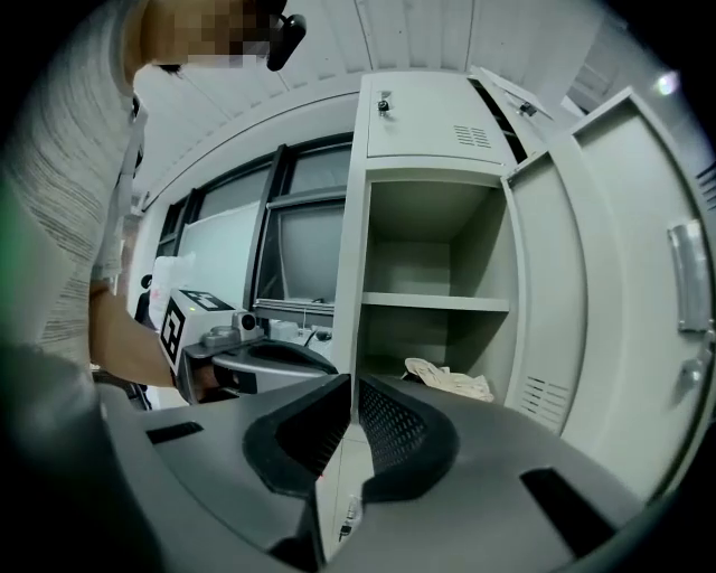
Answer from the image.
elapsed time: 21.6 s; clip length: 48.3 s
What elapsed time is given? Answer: 21.6 s
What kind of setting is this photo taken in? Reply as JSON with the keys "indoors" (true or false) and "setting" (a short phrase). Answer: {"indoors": true, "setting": "room with pale walls and dark-framed windows"}
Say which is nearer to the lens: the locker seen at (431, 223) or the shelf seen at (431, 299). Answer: the shelf
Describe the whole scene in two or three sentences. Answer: A fisheye view looks past a grey and black gripper towards a pale metal cabinet with its lower door open, showing a shelf and a crumpled cream fabric item inside. On the left, a person in a light top is beside a second gripper-like device with black-and-white square markers. Dark-framed windows line the wall behind.
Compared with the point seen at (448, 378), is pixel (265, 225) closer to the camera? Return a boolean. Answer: false
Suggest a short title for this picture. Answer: Gripper at an Open Locker
